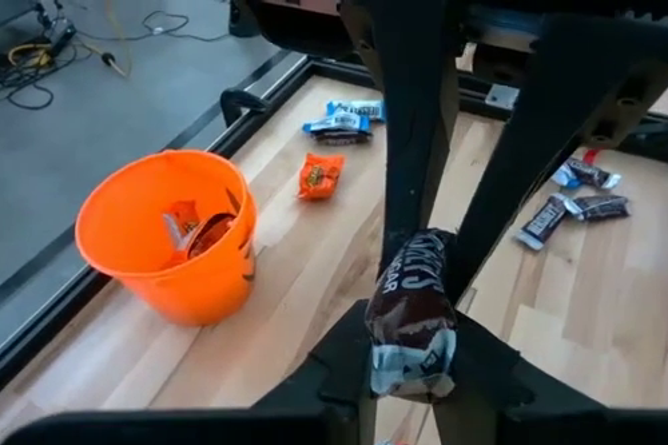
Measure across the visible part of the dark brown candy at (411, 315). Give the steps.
Physical size: about 1.8 cm
Edges: (366, 315), (454, 315)
Size in pixels = 454 - 366 = 88 px
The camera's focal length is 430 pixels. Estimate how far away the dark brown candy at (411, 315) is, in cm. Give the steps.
Depth = focal length * physical size / size in pixels = 430 * 1.8 / 88 = 8.8 cm
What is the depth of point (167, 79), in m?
2.258
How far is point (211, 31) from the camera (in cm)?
256.1
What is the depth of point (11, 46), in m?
2.411
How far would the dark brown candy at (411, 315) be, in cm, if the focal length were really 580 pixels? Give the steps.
Depth = focal length * physical size / size in pixels = 580 * 1.8 / 88 = 11.9 cm
